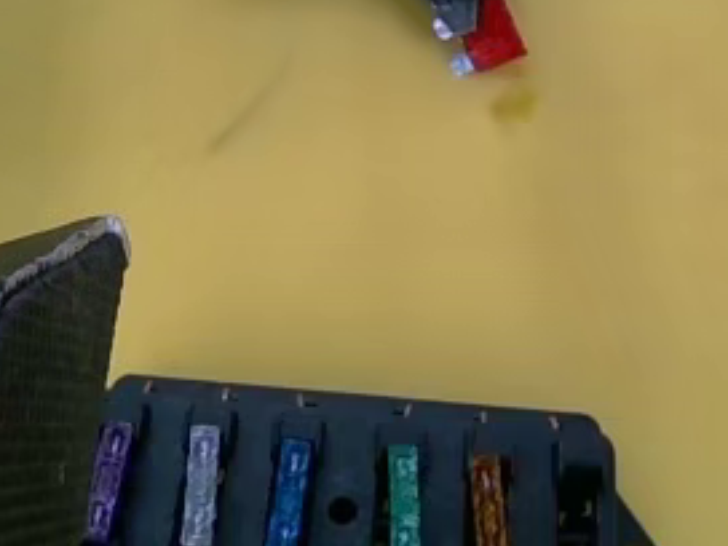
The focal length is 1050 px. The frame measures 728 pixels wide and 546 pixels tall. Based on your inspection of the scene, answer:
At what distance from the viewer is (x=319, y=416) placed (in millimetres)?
196

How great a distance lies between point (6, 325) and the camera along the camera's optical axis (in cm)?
7.4

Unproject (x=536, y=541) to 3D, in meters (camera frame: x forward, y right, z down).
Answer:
(0.190, 0.030, 0.047)

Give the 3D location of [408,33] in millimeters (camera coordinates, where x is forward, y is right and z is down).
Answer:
(248, 10, -58)

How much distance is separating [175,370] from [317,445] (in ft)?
0.153

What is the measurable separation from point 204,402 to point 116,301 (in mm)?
94

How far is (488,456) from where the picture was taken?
0.631ft

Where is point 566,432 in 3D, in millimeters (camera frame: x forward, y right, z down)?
(197, 37, 29)

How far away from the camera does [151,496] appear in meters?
0.191

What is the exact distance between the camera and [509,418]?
20.0 centimetres

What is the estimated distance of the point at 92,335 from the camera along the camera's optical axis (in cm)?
9.7

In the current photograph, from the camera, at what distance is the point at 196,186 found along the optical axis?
0.758ft

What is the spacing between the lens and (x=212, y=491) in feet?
0.619

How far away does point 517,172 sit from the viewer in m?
0.232
